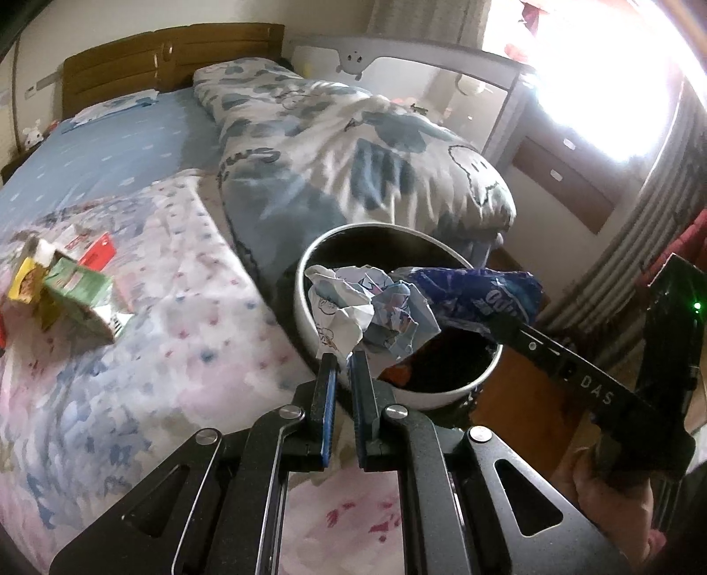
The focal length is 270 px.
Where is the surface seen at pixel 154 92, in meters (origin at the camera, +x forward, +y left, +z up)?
(1.151, 1.268, 1.351)

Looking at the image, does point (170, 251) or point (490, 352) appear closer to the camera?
point (490, 352)

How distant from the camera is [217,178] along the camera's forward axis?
36.8cm

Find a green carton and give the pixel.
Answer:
[80, 297]

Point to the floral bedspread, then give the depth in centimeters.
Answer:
(155, 354), 16.4 centimeters

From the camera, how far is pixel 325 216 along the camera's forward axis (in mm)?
318

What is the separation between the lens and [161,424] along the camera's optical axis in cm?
13.3

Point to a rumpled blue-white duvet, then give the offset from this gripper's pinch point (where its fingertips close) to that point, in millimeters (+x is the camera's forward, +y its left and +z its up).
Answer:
(354,168), offset (236, -20, 210)

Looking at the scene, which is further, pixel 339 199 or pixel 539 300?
pixel 339 199

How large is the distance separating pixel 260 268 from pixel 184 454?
10.74 inches

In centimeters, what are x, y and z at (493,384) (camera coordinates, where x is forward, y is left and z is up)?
(94.9, -62.8, -38.4)

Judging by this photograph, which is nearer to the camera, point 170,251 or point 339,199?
point 170,251

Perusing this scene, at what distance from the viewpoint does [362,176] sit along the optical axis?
360mm

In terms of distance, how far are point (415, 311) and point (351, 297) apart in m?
0.036

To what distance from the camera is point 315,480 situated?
13.4 centimetres

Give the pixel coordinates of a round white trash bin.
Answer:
(305, 310)

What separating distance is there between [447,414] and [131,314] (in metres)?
0.271

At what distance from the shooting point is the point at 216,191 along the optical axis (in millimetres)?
348

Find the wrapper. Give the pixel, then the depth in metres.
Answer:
(477,294), 0.164 metres

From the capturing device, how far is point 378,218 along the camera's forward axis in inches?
13.68

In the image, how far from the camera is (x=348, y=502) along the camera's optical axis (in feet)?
0.415

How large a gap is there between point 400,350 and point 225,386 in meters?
0.116
